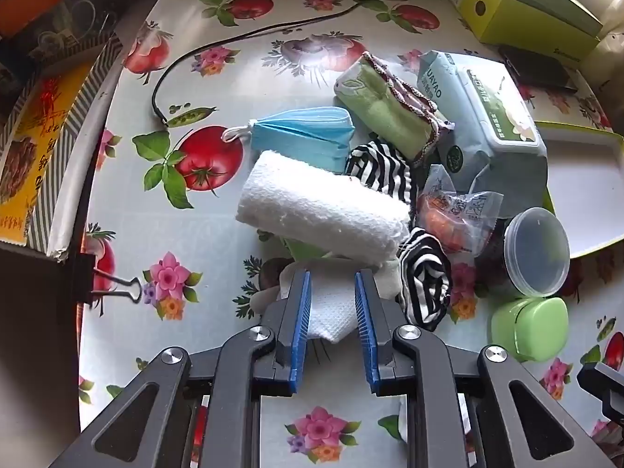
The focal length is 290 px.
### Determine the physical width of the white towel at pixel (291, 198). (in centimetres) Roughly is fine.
Approximately 4 cm.

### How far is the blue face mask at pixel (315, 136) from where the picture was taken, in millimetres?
It's 227 mm away.

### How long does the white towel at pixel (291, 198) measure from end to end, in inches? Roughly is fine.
4 in or so.

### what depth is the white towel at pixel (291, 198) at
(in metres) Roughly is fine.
0.17 m, roughly.

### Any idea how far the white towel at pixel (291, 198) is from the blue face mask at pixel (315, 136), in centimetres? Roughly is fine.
About 8 cm.

